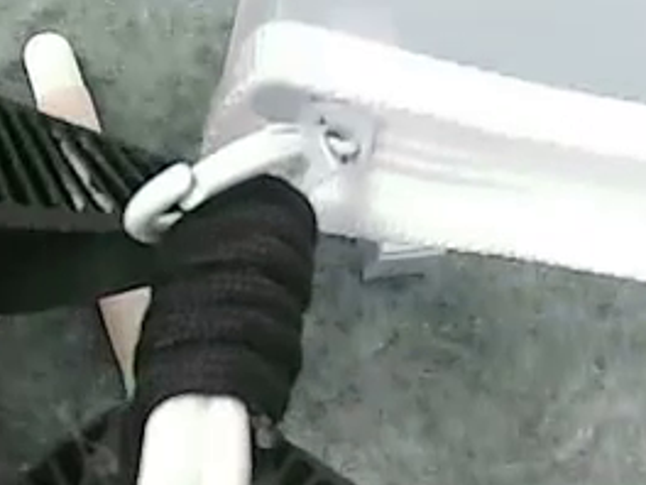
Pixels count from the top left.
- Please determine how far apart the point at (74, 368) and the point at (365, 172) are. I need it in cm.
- 11 cm
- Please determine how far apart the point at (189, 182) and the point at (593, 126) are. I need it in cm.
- 5 cm
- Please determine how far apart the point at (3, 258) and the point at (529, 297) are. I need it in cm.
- 15 cm
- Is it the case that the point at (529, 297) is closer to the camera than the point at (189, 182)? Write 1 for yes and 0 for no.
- 0
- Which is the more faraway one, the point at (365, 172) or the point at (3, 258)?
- The point at (365, 172)
